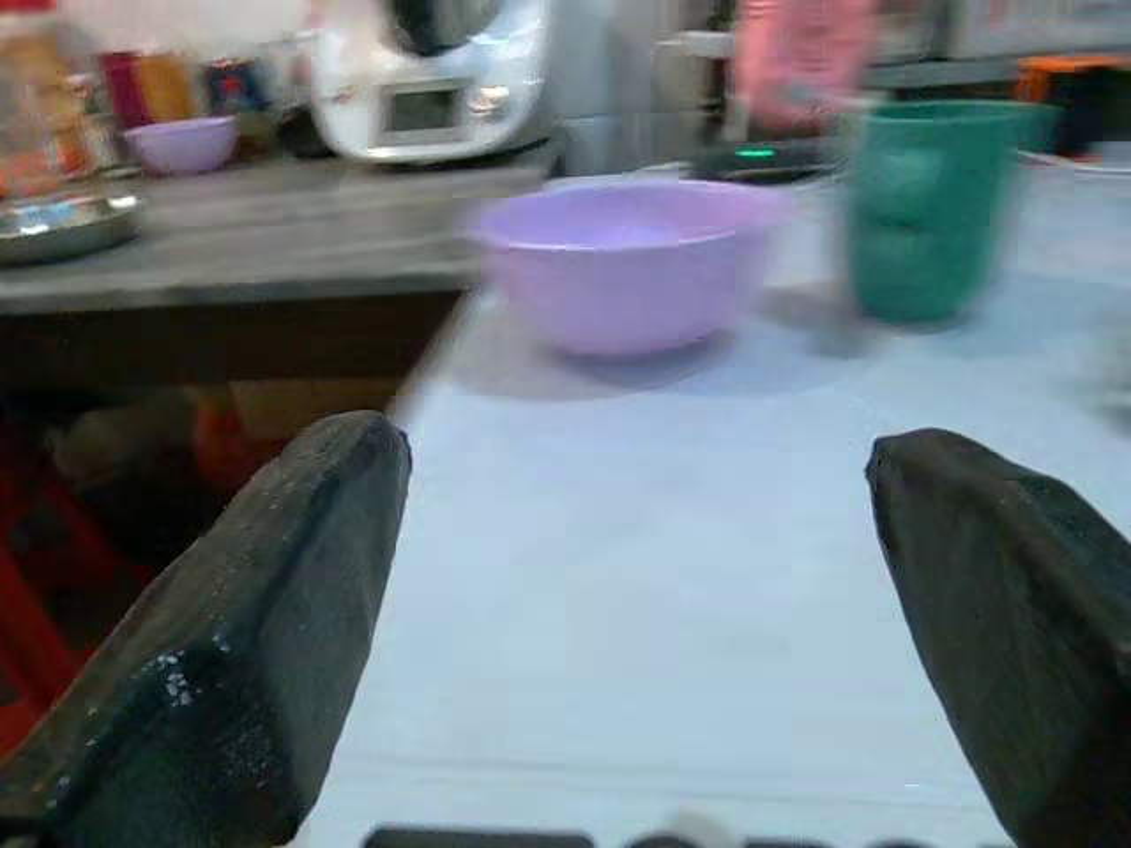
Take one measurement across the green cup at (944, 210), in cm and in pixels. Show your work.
Physical span ≈ 6.5 cm
Edges: (848, 188), (999, 224)
Apparent span = √((999 - 848)² + (224 - 188)²) = 155 px
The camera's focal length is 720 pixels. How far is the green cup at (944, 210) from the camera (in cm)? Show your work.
Distance from the camera = focal length × physical span / apparent span = 720 × 6.5 / 155 = 30.2 cm
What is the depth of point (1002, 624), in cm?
7.0
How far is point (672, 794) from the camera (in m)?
0.146
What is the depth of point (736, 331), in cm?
35.9
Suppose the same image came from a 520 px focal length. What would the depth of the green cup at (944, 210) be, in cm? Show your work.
Distance from the camera = focal length × physical span / apparent span = 520 × 6.5 / 155 = 21.8 cm
